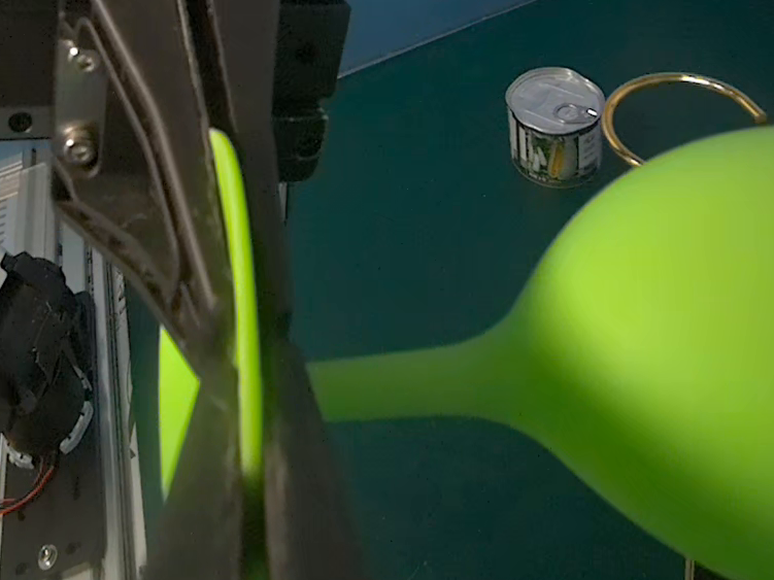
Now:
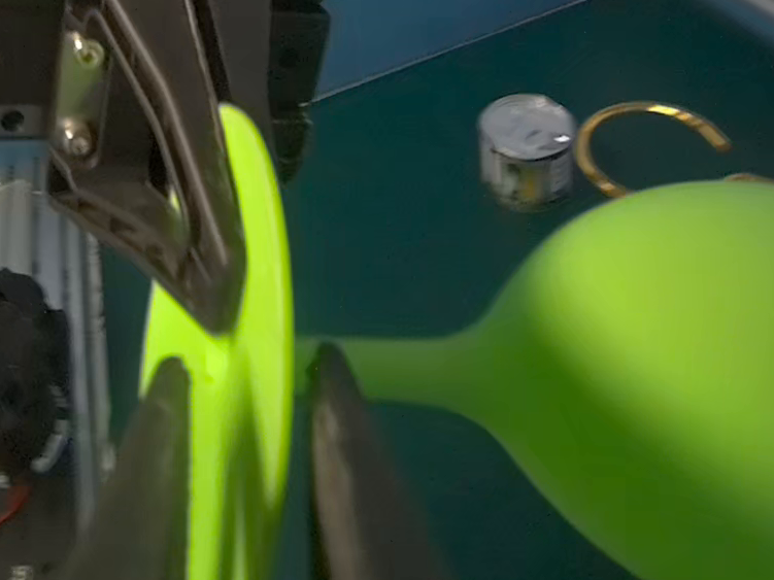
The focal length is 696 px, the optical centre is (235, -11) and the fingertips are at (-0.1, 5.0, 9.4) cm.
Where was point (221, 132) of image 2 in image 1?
[210, 159]
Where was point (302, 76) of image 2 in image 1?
[320, 69]
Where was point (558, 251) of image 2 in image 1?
[580, 238]
